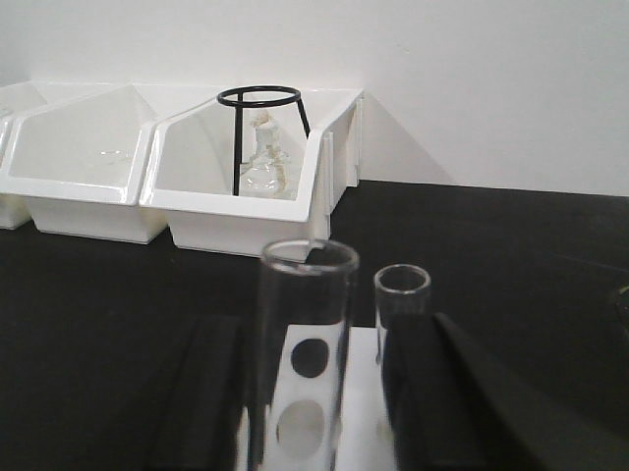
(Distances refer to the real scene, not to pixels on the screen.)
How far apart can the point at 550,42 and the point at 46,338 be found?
0.518 m

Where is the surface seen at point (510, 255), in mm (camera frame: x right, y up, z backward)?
(172, -32, -428)

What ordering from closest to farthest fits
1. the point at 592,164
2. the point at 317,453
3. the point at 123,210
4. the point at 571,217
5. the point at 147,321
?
the point at 317,453 → the point at 147,321 → the point at 123,210 → the point at 571,217 → the point at 592,164

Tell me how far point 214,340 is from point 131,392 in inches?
9.18

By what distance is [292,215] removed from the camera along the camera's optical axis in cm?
38.2

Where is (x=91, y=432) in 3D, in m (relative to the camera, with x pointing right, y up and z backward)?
(-0.122, -0.117, -0.269)

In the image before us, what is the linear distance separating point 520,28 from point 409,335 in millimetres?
486

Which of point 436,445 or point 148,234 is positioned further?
point 148,234

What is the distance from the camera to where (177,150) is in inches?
17.83

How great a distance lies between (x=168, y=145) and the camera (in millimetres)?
438

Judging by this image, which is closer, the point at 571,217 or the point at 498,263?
the point at 498,263

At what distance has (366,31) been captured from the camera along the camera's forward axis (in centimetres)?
53.1

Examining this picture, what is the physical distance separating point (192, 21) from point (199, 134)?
175mm

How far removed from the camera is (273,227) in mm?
410

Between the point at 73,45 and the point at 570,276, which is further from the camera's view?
the point at 73,45

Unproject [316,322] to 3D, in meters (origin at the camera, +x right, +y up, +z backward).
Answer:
(0.001, -0.023, -0.110)

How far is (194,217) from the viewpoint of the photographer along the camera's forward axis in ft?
1.404

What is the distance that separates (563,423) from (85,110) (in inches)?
22.91

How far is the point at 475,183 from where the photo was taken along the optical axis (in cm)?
57.0

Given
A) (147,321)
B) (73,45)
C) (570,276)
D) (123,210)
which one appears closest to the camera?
(147,321)

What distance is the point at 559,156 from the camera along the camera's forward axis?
53.3 centimetres

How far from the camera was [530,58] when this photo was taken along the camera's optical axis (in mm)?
501

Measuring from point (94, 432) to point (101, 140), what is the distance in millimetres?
387
